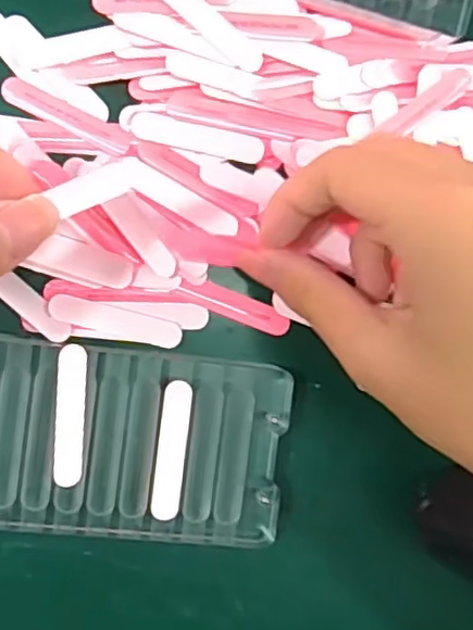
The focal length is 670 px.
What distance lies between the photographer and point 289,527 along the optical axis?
0.28 m

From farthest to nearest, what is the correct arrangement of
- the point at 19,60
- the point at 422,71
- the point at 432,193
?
the point at 422,71, the point at 19,60, the point at 432,193

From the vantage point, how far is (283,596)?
10.96 inches

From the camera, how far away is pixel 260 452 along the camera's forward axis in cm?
26.9

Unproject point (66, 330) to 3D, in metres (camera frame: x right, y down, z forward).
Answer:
(-0.064, 0.006, 0.246)

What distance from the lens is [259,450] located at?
0.27 metres

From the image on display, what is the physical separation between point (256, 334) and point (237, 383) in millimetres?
23

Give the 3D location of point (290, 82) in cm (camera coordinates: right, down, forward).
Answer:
(2.0, -8.8, 25.4)

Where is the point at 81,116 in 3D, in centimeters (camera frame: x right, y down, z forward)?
(-5.8, -7.4, 24.1)

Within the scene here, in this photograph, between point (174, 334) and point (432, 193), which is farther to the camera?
point (174, 334)

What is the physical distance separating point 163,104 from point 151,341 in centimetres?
8.9

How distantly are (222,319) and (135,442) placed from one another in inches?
2.25

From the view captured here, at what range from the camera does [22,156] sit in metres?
0.23

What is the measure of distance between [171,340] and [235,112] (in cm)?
8.9

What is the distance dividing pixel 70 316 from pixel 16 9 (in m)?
0.12

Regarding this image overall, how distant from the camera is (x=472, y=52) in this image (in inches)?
11.04

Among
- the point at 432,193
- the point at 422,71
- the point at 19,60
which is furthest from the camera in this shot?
the point at 422,71

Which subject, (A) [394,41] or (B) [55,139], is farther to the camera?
(A) [394,41]

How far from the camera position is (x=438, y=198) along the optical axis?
197 mm

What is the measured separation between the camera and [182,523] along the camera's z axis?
0.26 meters

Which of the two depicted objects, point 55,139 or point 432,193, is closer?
point 432,193

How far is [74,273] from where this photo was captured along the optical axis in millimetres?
245

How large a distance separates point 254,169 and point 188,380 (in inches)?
3.33
